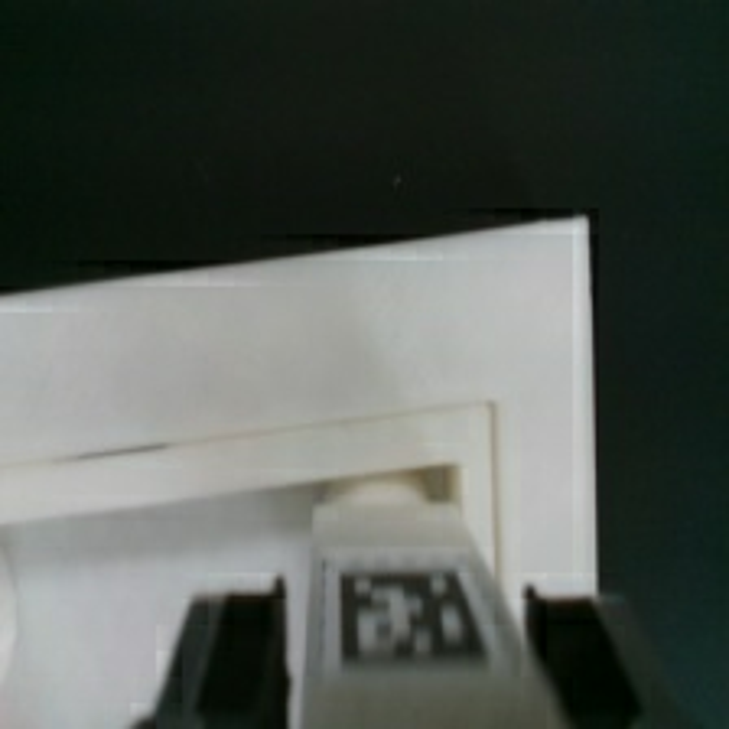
Estimate, in the real 3D scene, the distance from the spot at (102, 255) to the spot at (4, 291). No need to be exact. Tell me briefly.
That's roughly 27mm.

From the camera's viewpoint, is the spot at (196, 340) closer in than the spot at (275, 535)?
Yes.

distance from camera to the spot at (704, 470)? No need to be exact. Tell me briefly.
Estimated at 141mm.

